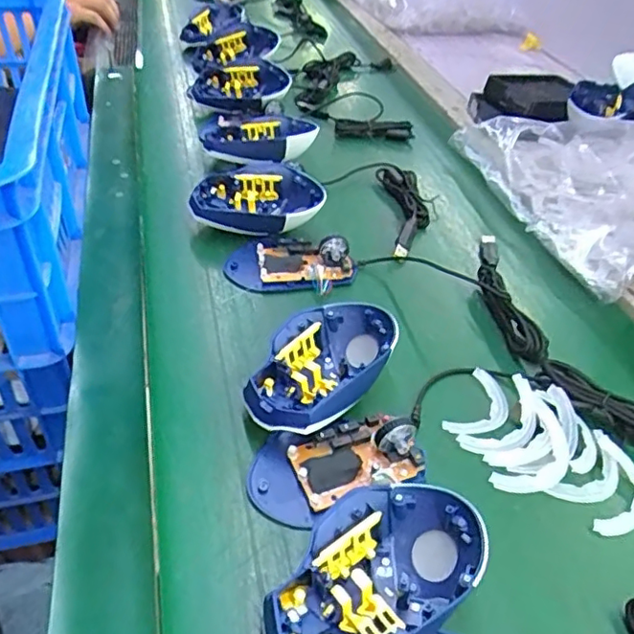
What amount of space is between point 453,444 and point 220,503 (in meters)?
0.157

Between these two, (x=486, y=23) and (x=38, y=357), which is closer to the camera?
(x=38, y=357)

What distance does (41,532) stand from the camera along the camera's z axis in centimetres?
58.9

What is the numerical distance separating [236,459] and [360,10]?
38.09 inches

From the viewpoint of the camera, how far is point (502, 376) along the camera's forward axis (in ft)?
1.425

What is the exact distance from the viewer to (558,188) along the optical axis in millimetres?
603

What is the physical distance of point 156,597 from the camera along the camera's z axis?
1.002ft

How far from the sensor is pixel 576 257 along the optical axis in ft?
1.708

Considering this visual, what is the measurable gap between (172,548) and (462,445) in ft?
0.632

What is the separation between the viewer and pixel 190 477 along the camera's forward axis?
0.359m

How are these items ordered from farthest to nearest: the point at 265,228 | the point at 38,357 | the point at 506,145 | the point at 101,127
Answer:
the point at 101,127 > the point at 506,145 > the point at 265,228 > the point at 38,357

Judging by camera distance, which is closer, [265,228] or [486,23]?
[265,228]

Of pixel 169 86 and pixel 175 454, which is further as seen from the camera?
pixel 169 86

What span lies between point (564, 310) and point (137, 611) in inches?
15.94

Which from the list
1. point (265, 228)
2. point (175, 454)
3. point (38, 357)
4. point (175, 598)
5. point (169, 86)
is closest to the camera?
point (175, 598)

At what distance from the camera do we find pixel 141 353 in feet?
1.407

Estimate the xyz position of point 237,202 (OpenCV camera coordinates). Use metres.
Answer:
(-0.074, -0.107, 0.549)

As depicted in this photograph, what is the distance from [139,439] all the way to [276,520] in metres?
0.101

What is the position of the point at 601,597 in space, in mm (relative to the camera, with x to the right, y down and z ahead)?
(156, 153, 322)

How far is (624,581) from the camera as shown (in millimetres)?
328

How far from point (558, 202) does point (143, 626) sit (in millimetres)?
536

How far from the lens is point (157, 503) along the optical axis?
34.2cm

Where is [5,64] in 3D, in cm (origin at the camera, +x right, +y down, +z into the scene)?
(-36.3, -29.4, 68.5)
